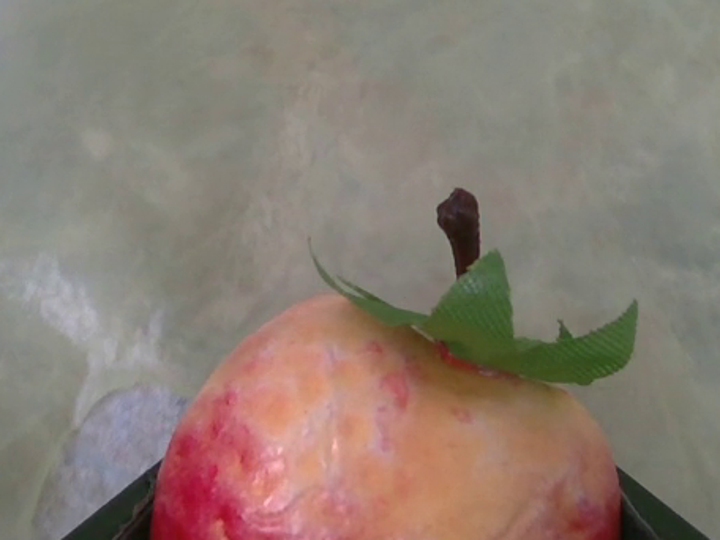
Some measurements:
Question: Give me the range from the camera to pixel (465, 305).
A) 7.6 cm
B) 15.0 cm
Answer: A

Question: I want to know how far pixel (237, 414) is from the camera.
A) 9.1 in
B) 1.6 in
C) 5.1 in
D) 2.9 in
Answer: D

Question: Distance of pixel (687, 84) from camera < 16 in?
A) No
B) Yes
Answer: B

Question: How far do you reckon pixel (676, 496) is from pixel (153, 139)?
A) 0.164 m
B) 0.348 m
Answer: A

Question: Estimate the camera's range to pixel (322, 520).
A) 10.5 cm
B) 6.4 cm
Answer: B

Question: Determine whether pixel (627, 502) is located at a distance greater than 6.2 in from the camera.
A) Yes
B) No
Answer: B

